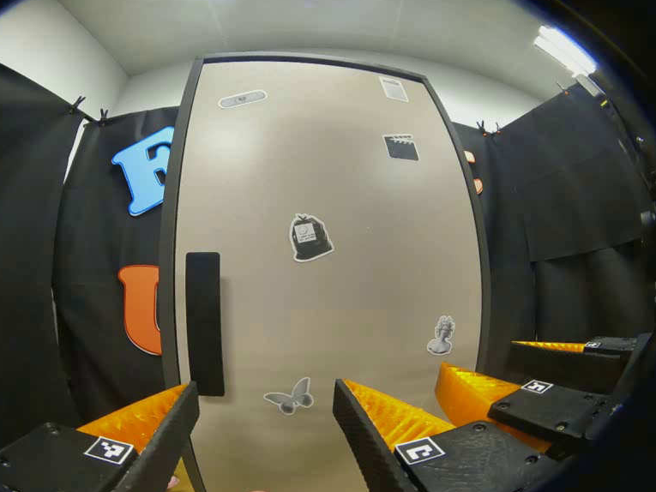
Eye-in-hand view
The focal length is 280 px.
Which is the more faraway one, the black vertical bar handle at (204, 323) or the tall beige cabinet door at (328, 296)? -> The tall beige cabinet door
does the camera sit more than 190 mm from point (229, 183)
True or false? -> True
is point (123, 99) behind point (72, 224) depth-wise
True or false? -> True
